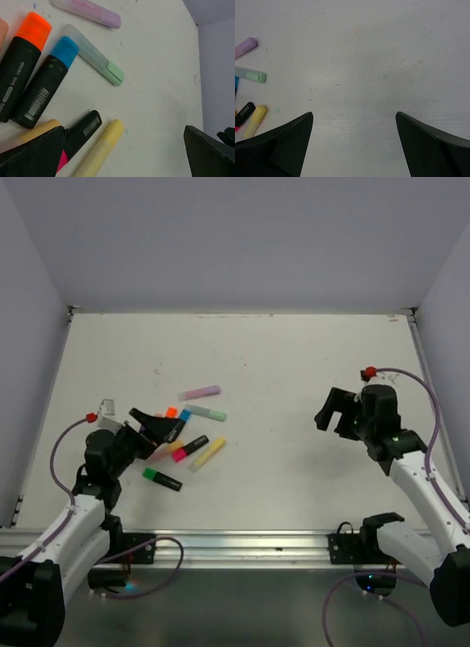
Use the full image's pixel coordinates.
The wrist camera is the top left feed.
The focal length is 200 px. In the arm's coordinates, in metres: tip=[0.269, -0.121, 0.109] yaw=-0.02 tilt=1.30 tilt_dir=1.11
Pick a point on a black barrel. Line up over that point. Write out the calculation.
Black barrel: at (5, 91)
Going straight down, the gripper lands at: (41, 131)
Offset right in the picture ~ -0.046 m
Offset up in the picture ~ 0.029 m
Picture right, in the arm's axes = (cos(yaw), sin(yaw)) = (cos(-0.02), sin(-0.02)) = (1.000, -0.020)
Picture up, in the arm's axes = (-sin(yaw), cos(yaw)) = (0.020, 1.000)
Move = offset right * picture right + offset up * picture up = -0.046 * (1.000, -0.020) + 0.029 * (0.020, 1.000) = (-0.045, 0.030) m
Goal = tip + move = (0.269, -0.121) + (-0.045, 0.030) = (0.224, -0.091) m
Length of the move = sqrt((-0.045)**2 + 0.030**2) = 0.054 m
Lined up before moving (within 0.02 m)? 0.054 >= 0.02, so no
